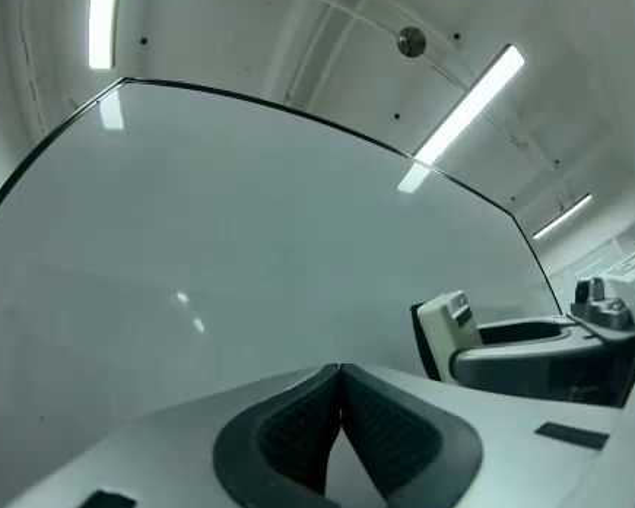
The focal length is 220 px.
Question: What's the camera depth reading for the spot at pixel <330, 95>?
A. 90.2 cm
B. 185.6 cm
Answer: B

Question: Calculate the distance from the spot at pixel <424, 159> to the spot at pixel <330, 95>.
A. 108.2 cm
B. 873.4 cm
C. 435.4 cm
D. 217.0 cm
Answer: A

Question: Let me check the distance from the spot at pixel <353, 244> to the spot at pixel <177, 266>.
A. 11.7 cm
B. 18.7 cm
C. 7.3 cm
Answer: B

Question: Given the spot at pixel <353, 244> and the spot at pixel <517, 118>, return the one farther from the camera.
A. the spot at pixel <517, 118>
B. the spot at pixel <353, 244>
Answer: A

